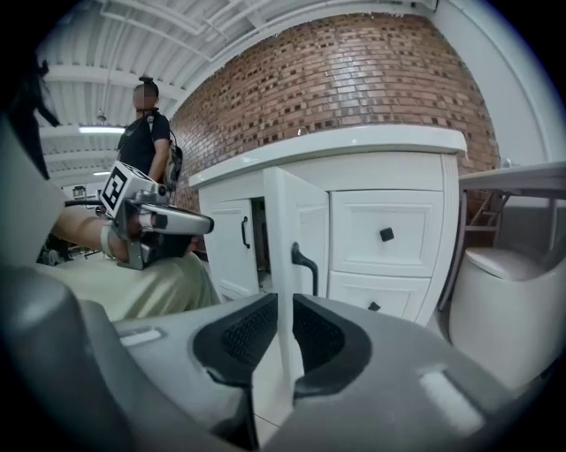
How far is pixel (195,166) from where the picture was taken?
Answer: 52.5 in.
Estimate, in the real 3D scene, the distance from pixel (240,244) to pixel (195,166).
Answer: 56.0 in.
Next: pixel (242,197) or pixel (222,215), which is closer to the camera?
Answer: Pixel (242,197).
